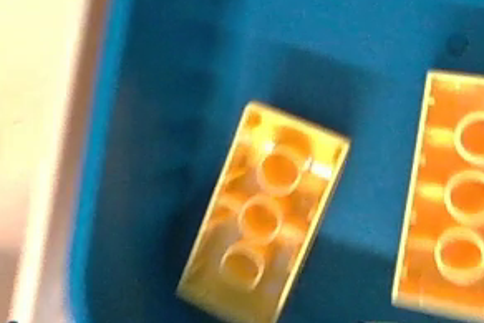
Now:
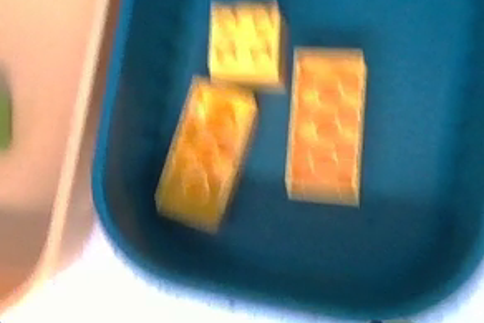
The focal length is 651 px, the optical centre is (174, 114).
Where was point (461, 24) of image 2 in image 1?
out of view
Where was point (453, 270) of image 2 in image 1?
out of view
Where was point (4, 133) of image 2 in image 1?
out of view
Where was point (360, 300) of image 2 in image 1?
out of view
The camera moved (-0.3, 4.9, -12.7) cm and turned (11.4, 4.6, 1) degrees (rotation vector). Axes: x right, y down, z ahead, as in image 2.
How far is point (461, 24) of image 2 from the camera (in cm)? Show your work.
Match in image 1: out of view, so can't triangulate
Depth ≈ 30.7 cm
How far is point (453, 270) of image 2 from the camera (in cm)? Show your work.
Match in image 1: out of view, so can't triangulate
Depth ≈ 24.8 cm
